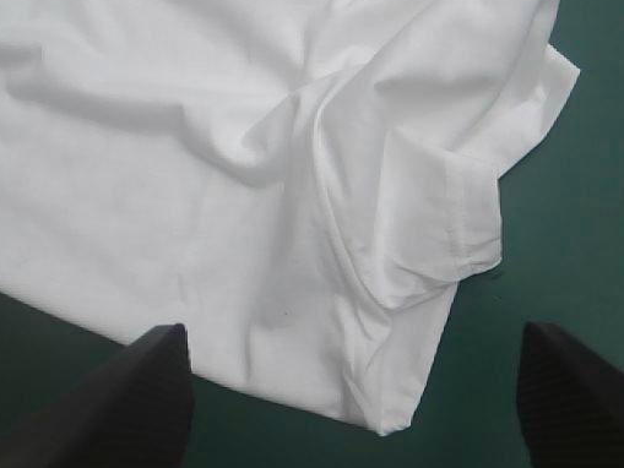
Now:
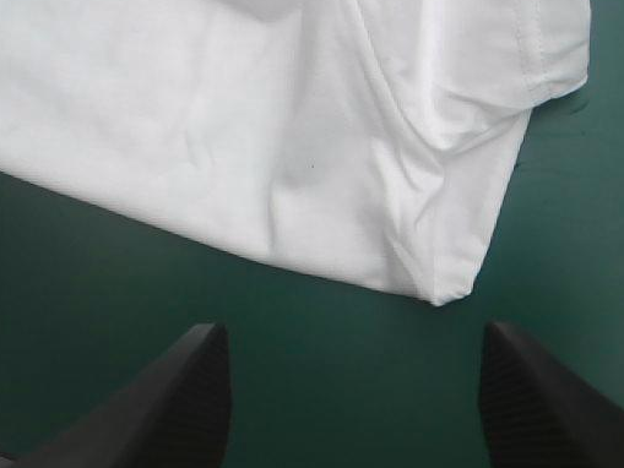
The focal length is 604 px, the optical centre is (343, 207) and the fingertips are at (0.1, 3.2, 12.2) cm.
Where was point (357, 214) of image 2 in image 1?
[320, 355]
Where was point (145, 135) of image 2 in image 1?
[144, 274]
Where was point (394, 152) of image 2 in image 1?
[352, 307]
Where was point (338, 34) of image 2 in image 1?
[313, 218]
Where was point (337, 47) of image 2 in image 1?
[311, 227]
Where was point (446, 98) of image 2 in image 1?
[395, 269]
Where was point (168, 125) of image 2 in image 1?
[164, 267]
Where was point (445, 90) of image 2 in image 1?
[394, 262]
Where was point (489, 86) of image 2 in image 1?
[427, 263]
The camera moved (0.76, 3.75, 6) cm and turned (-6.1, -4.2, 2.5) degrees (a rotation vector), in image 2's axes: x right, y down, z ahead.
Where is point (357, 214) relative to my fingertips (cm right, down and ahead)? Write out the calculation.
Match in image 1: (320, 355)
Lens distortion: small
With the camera's turn undone = (320, 355) rotated by (6.1, 4.2, -2.5) degrees = (369, 288)
Shift in y = 288 - 214 = 74 px
Pixels from centre = 288 - 207 = 81 px
Depth = (focal length * move down - pixels from centre * move ahead) / shift = (604 * 3.75 - 81 * 6) / 74 = (2265 - 486) / 74 = 1779 / 74 = 24.0 cm
Right of the camera = (x - centre x) * depth / focal length = (357 - 343) * 24.0 / 604 = 0.6 cm
Down from the camera = (y - centre y) * depth / focal length = (214 - 207) * 24.0 / 604 = 0.3 cm
From the fingertips = (right, down, depth) - fingertips = (0.6, 0.3, 24.0) - (0.1, 3.2, 12.2) = (0.5, -2.9, 11.8) cm
Between the fingers? no
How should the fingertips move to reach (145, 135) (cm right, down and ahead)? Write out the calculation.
Match in image 1: (144, 274)
Lens distortion: small
With the camera's turn undone = (144, 274) rotated by (6.1, 4.2, -2.5) degrees = (195, 216)
Shift in y = 216 - 135 = 81 px
Pixels from centre = 216 - 207 = 9 px
Depth = (focal length * move down - pixels from centre * move ahead) / shift = (604 * 3.75 - 9 * 6) / 81 = (2265 - 54) / 81 = 2211 / 81 = 27.3 cm
Right of the camera = (x - centre x) * depth / focal length = (145 - 343) * 27.3 / 604 = -8.9 cm
Down from the camera = (y - centre y) * depth / focal length = (135 - 207) * 27.3 / 604 = -3.3 cm
From the fingertips = (right, down, depth) - fingertips = (-8.9, -3.3, 27.3) - (0.1, 3.2, 12.2) = (-9.0, -6.5, 15.1) cm
Between the fingers? no
